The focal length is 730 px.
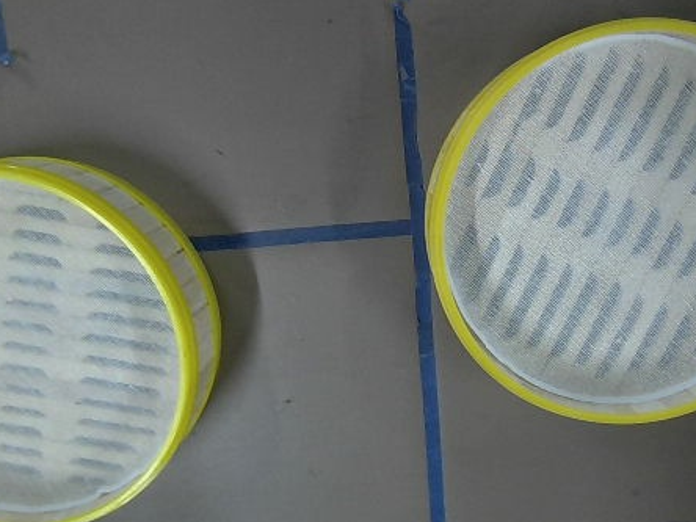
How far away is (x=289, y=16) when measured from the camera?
0.44 metres

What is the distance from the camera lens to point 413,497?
48.6 centimetres

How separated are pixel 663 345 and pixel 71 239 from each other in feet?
1.18

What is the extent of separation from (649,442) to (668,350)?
76 millimetres

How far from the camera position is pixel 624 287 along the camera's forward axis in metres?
0.43

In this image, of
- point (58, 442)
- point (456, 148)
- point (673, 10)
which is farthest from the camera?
point (58, 442)

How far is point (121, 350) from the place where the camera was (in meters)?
0.45

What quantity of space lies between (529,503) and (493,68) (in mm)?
285

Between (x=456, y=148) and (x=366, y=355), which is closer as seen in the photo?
(x=456, y=148)

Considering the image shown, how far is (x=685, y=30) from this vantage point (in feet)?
1.22

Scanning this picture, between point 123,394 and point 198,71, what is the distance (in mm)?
203

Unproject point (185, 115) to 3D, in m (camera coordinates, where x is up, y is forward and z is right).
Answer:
(0.089, 0.452, -0.098)

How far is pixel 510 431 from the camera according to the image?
47.4 centimetres

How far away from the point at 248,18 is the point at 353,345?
210 mm

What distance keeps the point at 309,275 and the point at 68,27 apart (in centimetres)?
20.6

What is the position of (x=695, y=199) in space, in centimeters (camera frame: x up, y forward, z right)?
(3.6, 41.5, 20.1)

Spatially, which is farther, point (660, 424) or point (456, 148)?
point (660, 424)

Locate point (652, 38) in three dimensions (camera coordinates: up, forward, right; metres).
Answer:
(0.120, 0.388, 0.164)

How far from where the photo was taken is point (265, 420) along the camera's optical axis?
19.02 inches

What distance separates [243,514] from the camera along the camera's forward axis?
49.6cm

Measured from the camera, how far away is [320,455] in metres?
0.48

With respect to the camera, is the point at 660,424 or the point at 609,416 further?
the point at 660,424

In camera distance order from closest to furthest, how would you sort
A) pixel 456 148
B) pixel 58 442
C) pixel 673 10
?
pixel 456 148, pixel 673 10, pixel 58 442
